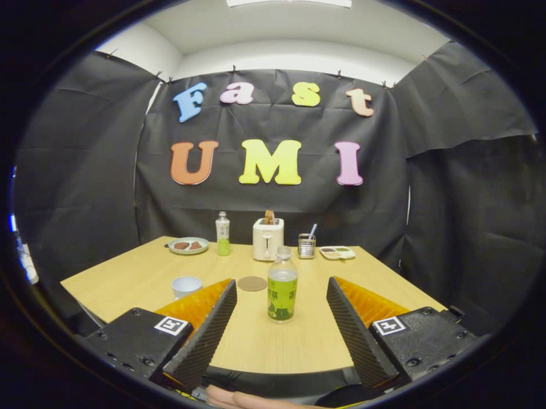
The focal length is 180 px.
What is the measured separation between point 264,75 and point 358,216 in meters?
1.34

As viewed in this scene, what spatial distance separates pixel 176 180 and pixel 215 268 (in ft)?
2.36

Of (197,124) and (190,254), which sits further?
(197,124)

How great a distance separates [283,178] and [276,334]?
2.946 feet

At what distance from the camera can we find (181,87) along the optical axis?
3.350 ft

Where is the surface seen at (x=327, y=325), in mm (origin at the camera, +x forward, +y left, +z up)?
(304, -116, -308)

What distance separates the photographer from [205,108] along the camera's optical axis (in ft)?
3.43

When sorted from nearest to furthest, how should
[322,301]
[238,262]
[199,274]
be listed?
[322,301] < [199,274] < [238,262]

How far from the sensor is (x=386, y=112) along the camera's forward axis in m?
0.99

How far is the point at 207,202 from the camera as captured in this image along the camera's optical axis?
1.04m

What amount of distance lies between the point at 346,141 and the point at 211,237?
1.07m

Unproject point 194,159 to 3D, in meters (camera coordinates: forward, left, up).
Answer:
(1.043, 0.496, 0.320)

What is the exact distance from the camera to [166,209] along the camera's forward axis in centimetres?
103.1

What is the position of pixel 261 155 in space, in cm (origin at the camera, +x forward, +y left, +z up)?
(105.0, 6.8, 32.9)

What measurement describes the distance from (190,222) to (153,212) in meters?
0.31

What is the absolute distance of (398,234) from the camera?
976mm

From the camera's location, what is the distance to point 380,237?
100.0cm

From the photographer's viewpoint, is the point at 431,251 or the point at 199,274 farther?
the point at 431,251

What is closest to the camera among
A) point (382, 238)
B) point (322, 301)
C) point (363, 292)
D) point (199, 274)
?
point (363, 292)

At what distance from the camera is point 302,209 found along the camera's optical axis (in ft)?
3.36

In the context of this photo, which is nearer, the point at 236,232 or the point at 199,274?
the point at 199,274

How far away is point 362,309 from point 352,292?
24mm

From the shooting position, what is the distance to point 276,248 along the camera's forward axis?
0.74 meters
